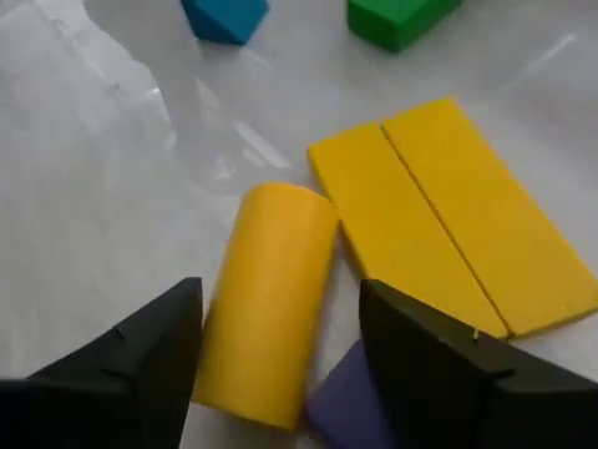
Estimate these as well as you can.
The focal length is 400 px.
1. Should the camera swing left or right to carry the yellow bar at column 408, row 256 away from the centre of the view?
left
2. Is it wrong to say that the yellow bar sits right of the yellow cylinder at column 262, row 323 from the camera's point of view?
no
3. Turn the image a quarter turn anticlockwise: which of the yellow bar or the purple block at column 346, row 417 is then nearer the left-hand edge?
the yellow bar
